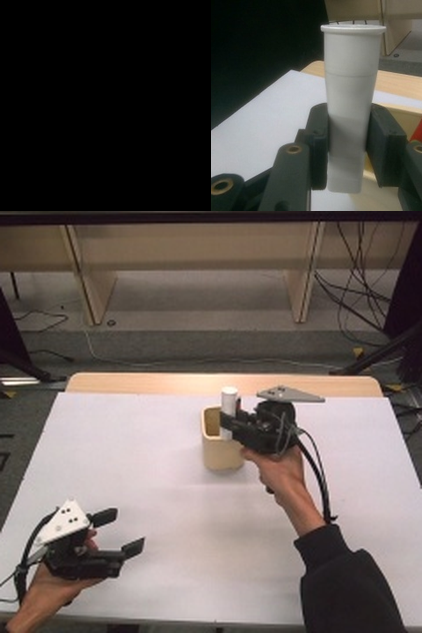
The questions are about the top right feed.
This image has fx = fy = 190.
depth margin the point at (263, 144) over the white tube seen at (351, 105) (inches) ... 11.4
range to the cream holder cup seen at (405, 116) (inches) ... 7.4
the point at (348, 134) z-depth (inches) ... 3.4
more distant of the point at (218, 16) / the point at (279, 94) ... point at (218, 16)
